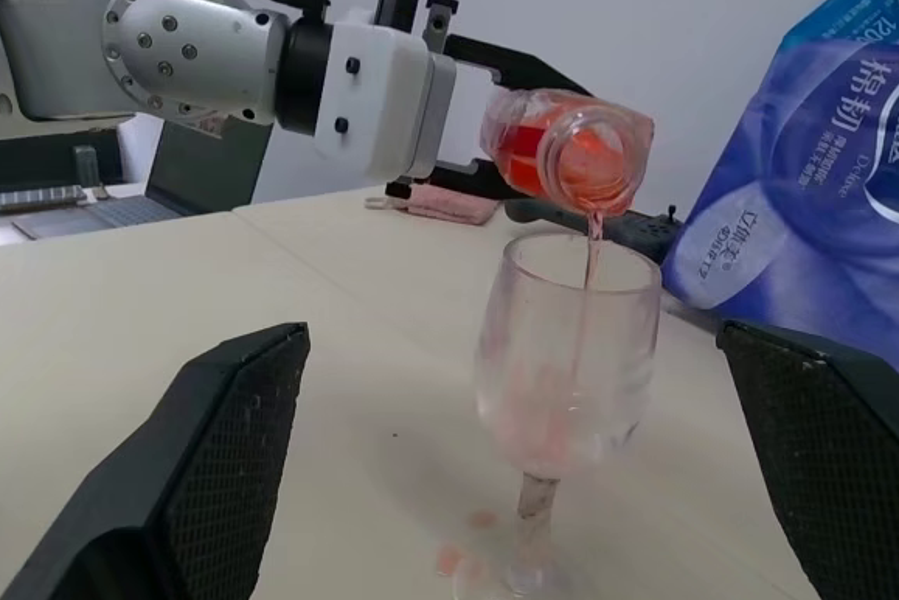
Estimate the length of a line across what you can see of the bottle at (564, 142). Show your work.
True span: about 4.1 cm
Endpoints: (546, 197), (580, 96)
Apparent span = sqrt((580 - 546)^2 + (197 - 96)^2) = 107 px
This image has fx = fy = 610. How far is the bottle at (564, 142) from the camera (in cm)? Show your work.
Depth = focal length * true span / apparent span = 610 * 4.1 / 107 = 23.4 cm
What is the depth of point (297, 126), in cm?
25.4
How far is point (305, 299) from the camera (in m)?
0.552
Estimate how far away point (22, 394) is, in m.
0.395
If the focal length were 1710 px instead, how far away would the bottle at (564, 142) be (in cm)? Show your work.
Depth = focal length * true span / apparent span = 1710 * 4.1 / 107 = 65.5 cm
